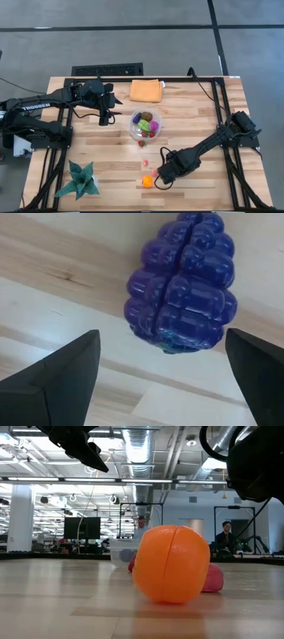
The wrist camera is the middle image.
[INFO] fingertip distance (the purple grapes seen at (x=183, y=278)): 3.3 cm.
